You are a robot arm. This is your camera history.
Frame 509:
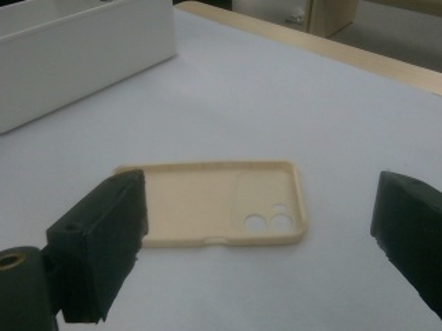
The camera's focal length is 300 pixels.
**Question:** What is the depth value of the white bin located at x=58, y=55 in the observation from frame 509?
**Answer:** 334 mm

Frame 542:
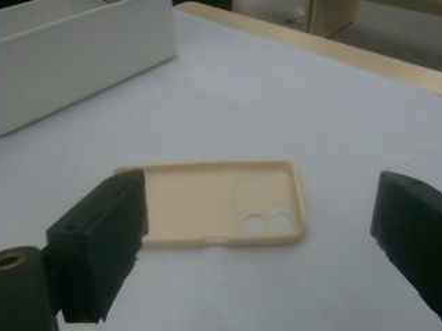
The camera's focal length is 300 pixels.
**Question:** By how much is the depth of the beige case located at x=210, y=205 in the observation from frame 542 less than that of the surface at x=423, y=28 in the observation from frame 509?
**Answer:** 1695 mm

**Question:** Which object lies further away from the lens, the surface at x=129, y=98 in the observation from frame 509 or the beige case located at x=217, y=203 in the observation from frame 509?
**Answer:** the surface at x=129, y=98 in the observation from frame 509

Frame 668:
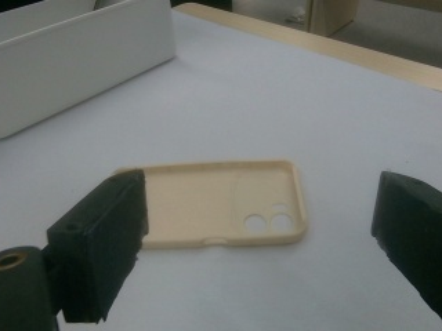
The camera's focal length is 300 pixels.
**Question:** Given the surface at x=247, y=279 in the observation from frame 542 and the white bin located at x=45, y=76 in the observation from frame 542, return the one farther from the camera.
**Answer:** the white bin located at x=45, y=76 in the observation from frame 542

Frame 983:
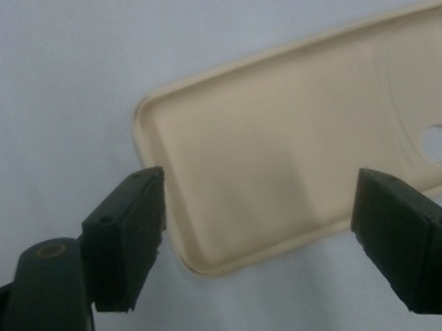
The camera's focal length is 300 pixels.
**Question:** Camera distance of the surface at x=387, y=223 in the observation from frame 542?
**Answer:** 87 mm

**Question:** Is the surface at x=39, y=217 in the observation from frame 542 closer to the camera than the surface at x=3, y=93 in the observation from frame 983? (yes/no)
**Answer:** no

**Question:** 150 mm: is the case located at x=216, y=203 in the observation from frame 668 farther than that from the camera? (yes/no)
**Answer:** yes

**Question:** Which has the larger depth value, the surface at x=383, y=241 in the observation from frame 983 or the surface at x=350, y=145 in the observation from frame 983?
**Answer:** the surface at x=350, y=145 in the observation from frame 983

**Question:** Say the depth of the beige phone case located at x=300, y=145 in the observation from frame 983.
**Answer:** 137 mm

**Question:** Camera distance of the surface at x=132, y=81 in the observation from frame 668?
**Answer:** 406 mm

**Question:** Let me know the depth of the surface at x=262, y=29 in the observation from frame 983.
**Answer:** 137 mm

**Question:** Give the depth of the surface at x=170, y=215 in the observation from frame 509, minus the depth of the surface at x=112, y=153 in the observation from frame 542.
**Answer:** -60 mm

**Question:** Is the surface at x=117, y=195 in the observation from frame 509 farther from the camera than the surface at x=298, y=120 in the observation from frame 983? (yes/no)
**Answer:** no

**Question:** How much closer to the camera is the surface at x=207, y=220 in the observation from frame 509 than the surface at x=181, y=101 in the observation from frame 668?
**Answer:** 121 mm

